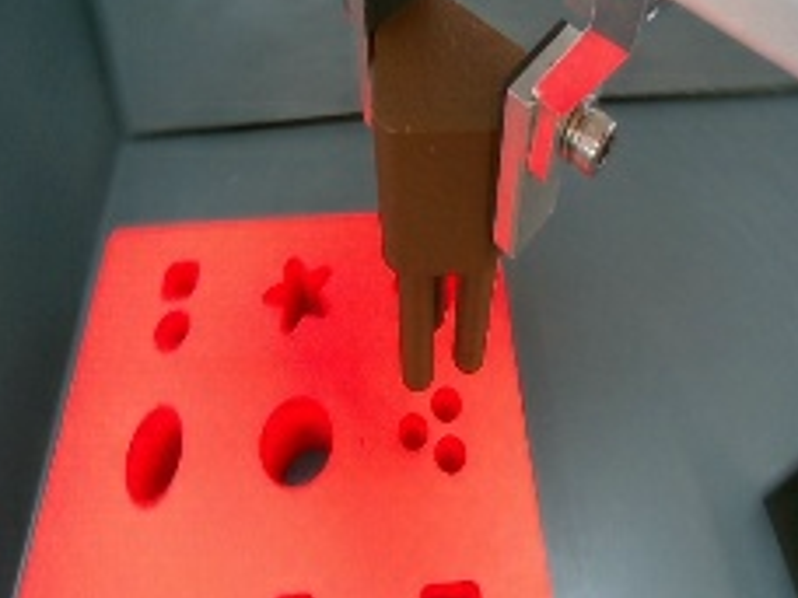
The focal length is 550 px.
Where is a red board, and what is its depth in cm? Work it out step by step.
Position in the image: (246, 473)
Edges: (54, 466), (530, 466)
Span in the image = 530 - 54 = 476 px
Real span ≈ 22.6 cm
Distance from the camera = focal length * real span / span in the image = 550 * 22.6 / 476 = 26.1 cm
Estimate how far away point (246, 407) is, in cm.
27.2
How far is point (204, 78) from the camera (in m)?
0.418
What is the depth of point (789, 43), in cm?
6.4
